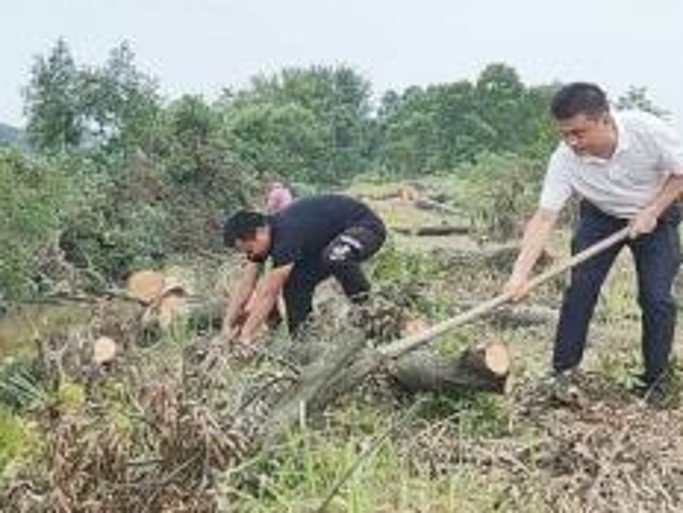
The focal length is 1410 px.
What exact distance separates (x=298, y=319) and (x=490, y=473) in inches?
101

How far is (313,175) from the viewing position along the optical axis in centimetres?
2760

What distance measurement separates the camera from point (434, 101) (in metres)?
35.4

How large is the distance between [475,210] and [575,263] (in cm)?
1115

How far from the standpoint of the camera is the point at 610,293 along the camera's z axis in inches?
377

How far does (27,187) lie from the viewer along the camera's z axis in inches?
502

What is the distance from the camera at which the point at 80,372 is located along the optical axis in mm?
5360

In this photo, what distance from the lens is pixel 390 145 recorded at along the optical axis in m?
36.1

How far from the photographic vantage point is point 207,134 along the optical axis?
18086 mm

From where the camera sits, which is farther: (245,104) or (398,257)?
(245,104)

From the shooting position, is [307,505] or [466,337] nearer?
[307,505]

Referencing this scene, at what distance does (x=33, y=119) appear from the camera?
20061 millimetres

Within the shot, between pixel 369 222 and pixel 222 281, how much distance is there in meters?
2.88

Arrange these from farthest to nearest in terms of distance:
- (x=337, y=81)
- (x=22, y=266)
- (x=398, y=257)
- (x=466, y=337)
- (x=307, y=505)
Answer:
1. (x=337, y=81)
2. (x=22, y=266)
3. (x=398, y=257)
4. (x=466, y=337)
5. (x=307, y=505)

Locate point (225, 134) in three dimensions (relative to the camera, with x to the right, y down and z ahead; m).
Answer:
(-1.55, -1.62, 18.80)

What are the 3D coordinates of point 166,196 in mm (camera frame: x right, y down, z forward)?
(-2128, -732, 17105)

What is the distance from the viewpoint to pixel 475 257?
1150cm

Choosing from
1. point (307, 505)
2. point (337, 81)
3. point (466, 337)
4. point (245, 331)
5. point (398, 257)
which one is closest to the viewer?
point (307, 505)

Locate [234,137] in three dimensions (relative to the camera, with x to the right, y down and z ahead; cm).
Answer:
(-149, -165, 1957)

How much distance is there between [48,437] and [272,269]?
10.1ft

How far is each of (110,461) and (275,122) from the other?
19612mm

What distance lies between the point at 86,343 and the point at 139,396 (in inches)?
107

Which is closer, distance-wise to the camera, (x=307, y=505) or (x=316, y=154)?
(x=307, y=505)
